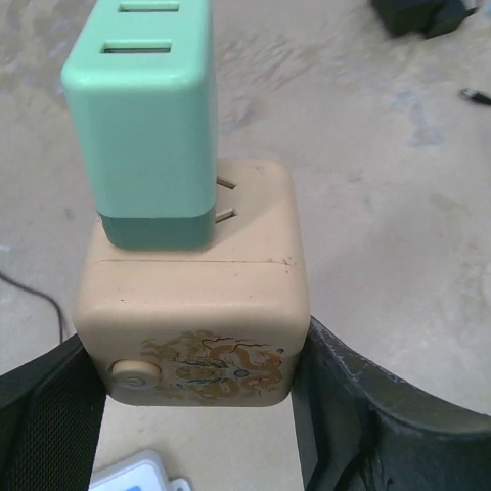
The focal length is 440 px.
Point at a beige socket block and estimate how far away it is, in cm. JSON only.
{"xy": [192, 319], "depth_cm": 9.7}
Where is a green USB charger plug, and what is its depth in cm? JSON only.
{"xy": [138, 72], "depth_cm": 7.2}
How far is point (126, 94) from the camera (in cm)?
7.2
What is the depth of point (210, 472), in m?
0.31
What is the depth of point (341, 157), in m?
0.36
